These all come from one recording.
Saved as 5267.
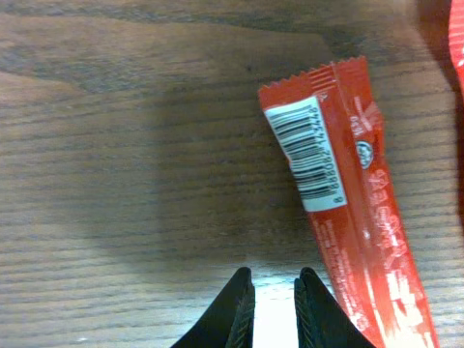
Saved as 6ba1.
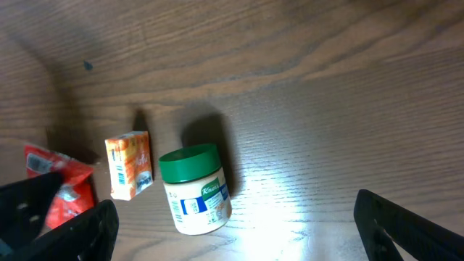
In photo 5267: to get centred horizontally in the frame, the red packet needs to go left.
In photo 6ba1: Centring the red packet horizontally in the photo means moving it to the right.
